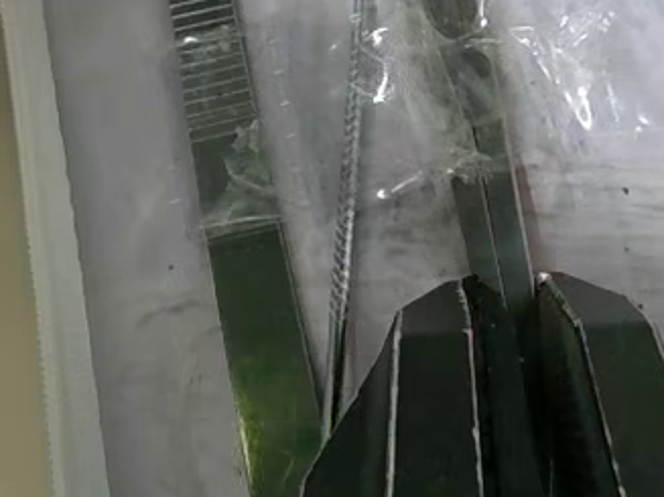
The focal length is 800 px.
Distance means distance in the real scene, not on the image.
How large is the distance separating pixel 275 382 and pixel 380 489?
48 millimetres

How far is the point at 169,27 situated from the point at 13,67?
0.02 meters

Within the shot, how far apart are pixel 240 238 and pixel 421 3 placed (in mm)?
44

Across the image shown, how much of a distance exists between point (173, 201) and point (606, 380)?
0.231 feet

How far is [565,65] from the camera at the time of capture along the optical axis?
0.369 ft

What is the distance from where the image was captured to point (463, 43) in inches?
4.53

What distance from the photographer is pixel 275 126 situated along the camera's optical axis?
0.12 m

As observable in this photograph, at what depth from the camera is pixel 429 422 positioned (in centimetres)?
6.7

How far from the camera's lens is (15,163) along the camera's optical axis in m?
0.12

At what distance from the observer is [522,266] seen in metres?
0.11

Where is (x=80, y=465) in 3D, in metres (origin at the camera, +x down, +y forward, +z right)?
(0.029, 0.112, -0.034)

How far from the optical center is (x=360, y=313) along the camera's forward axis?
11.0cm

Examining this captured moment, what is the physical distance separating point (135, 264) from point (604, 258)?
0.07m

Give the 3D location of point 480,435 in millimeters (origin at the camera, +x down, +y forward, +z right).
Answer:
(16, 66, 13)

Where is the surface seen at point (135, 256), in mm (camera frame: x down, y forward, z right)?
(1, 118, -28)

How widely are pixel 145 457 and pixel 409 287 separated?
1.68 inches

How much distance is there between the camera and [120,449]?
112 millimetres

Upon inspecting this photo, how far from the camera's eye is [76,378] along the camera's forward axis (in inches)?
4.52
